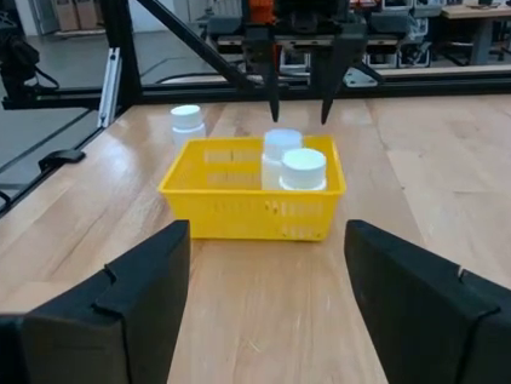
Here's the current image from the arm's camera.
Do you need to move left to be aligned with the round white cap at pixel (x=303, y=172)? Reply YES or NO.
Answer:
NO
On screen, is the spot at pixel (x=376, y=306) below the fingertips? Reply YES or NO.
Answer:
YES
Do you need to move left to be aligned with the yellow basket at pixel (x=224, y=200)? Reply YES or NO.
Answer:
YES
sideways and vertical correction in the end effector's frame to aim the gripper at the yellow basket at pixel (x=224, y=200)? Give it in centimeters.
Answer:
1.4 cm left, 8.5 cm down
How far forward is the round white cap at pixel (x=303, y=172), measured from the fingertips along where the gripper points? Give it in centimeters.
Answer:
About 20.0 cm
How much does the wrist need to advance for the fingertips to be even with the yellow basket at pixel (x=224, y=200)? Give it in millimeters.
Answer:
About 201 mm
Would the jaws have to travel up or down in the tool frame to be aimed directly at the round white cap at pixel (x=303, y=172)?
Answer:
Down
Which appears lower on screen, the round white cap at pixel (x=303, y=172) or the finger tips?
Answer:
The finger tips
